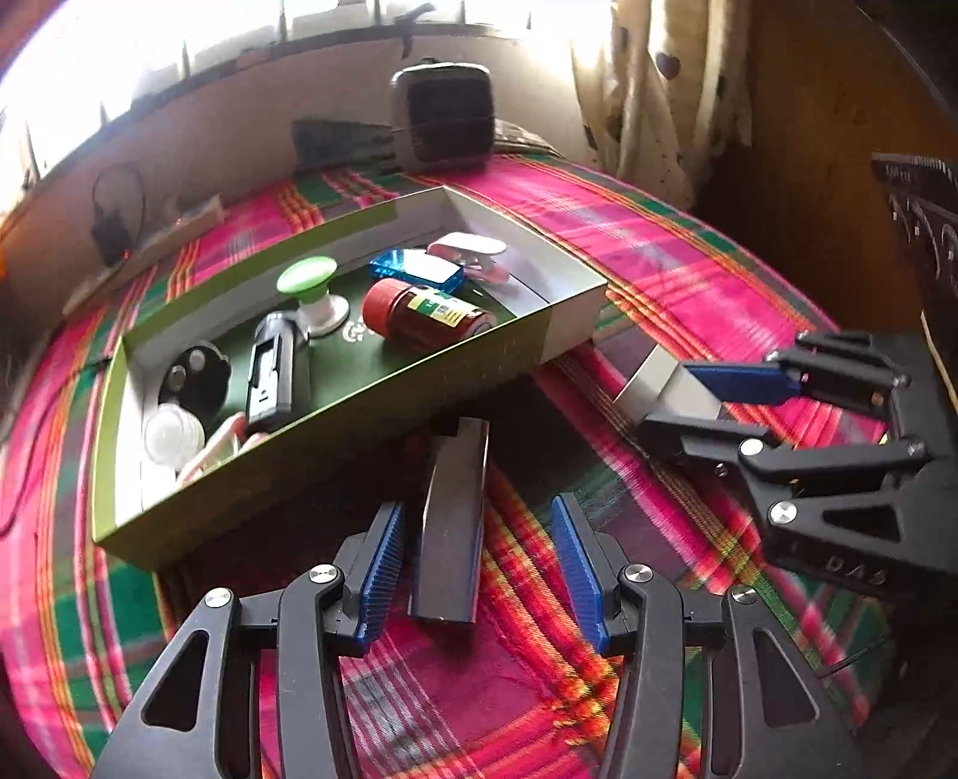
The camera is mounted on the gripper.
The real-world width of the dark flat bar seen at (451, 522) is close to 0.8 in.
The adapter seen at (650, 381) appears at a camera distance of 5.1 in.
The vector from the green box seen at (336, 432) to the dark flat bar seen at (451, 522) has a length of 1.9 in.
